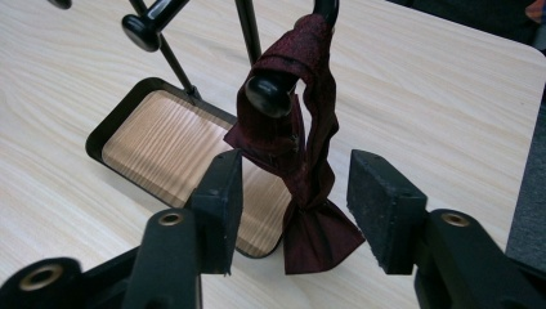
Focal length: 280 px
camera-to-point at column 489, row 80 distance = 0.295 m
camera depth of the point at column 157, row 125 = 0.282 m
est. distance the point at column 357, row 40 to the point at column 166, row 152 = 0.246 m
